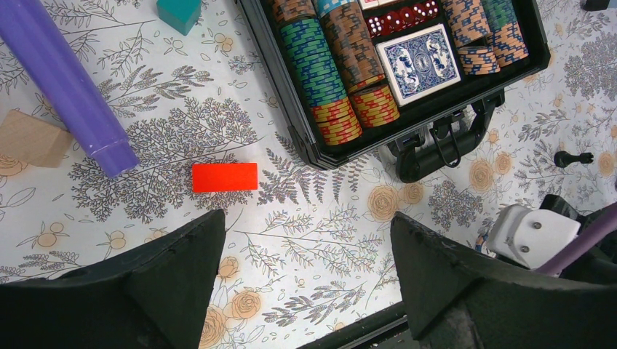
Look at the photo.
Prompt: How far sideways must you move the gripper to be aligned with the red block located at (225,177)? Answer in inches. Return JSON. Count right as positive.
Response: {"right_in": -2.7}

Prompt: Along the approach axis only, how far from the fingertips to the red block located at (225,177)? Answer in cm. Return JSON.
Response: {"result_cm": 9.0}

